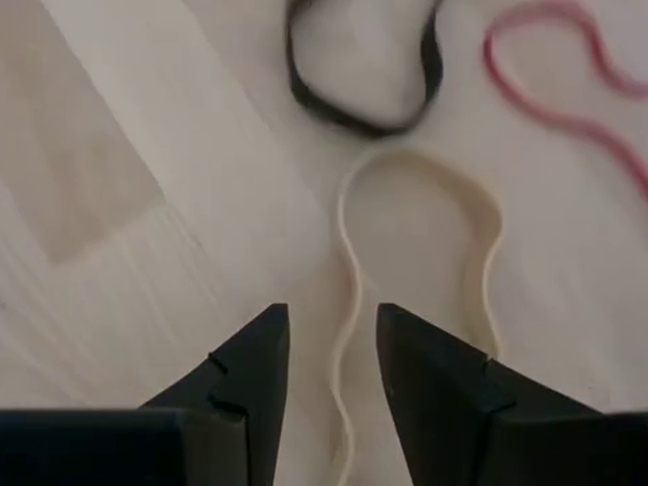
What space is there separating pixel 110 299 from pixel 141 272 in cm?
1.5

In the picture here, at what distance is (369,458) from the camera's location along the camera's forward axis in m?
0.155

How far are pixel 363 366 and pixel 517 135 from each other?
105mm

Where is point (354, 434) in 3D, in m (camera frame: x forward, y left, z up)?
(0.156, -0.010, -0.068)

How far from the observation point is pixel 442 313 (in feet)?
0.535

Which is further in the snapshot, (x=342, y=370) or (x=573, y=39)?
(x=573, y=39)

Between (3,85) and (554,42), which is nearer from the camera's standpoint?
(3,85)

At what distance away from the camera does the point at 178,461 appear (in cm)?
3.5

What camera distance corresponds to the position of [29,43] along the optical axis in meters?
0.157

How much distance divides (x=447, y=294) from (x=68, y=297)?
0.451ft

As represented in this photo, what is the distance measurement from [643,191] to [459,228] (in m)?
0.073

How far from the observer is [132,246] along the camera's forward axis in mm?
154

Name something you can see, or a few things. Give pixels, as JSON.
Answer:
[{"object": "thin tan rubber band", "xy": [415, 263]}]

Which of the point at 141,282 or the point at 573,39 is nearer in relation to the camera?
the point at 141,282

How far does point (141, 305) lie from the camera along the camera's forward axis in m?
0.152

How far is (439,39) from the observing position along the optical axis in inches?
6.81

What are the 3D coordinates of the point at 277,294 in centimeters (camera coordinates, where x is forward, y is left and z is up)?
(15.7, 1.7, -1.9)

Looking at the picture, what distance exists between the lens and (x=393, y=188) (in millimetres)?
166
